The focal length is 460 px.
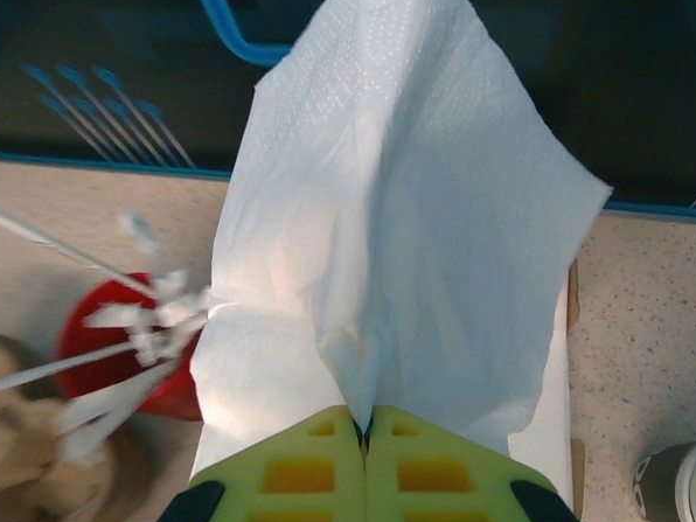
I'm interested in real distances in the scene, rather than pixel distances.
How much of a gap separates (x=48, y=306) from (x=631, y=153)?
22.01 inches

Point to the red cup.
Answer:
(136,355)

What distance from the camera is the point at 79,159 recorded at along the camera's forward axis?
55.3 cm

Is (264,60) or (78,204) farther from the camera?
(78,204)

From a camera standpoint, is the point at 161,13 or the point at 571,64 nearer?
the point at 571,64

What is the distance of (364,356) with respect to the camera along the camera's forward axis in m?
0.095

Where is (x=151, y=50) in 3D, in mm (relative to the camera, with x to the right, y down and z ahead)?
(-156, -167, 363)

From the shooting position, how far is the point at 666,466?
0.878 ft

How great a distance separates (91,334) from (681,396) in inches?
17.45

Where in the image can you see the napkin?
[392, 209]

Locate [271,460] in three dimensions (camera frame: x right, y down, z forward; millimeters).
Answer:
(-12, 31, 70)

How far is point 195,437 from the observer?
39.0cm

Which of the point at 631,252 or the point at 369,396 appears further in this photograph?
the point at 631,252

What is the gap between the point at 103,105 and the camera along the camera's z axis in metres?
0.445

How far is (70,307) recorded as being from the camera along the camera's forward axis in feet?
1.514

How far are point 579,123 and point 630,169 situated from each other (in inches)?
3.07

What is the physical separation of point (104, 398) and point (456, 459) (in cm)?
20.8

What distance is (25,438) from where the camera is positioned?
0.336m

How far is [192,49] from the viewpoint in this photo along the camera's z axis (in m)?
0.354
